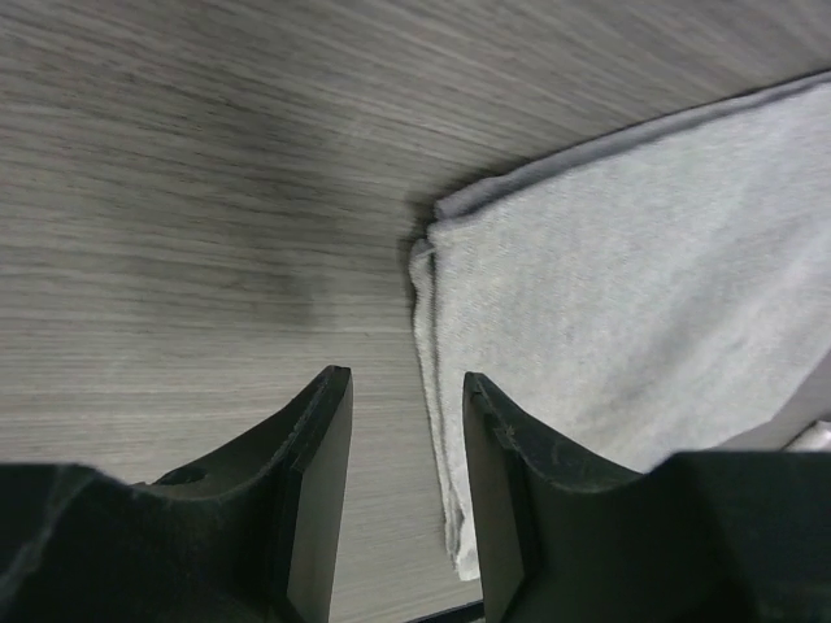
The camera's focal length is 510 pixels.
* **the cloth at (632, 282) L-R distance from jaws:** right by 3.8 inches
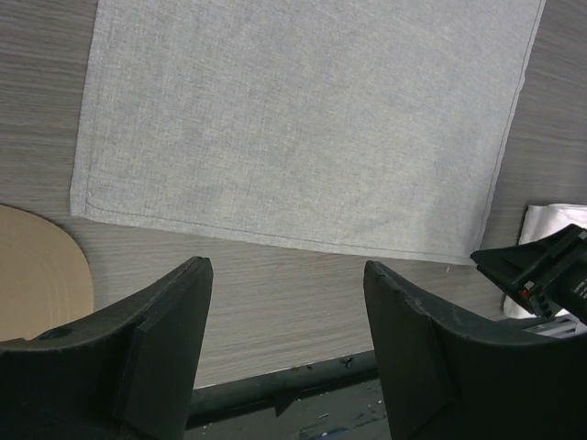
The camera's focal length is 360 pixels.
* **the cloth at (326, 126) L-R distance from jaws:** right by 1.5 inches
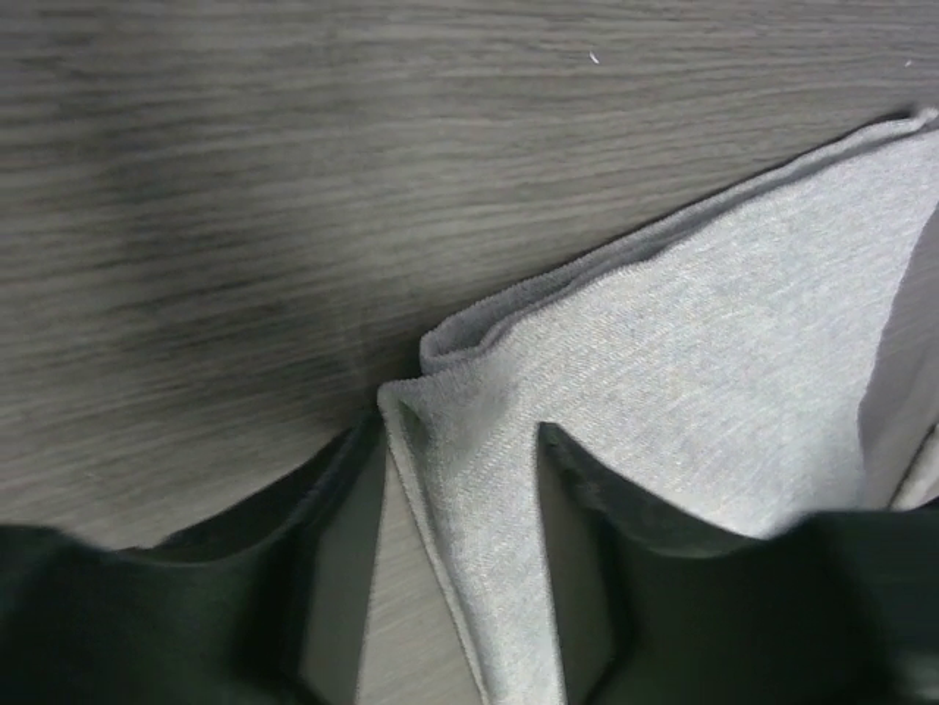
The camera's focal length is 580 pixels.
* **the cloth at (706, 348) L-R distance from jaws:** right by 3.7 inches
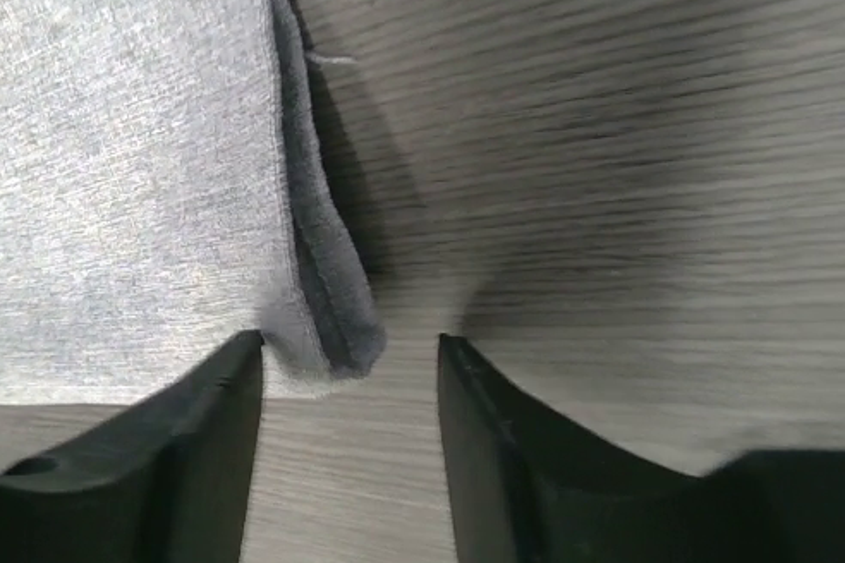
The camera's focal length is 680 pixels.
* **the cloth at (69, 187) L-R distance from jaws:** left by 3.0 inches
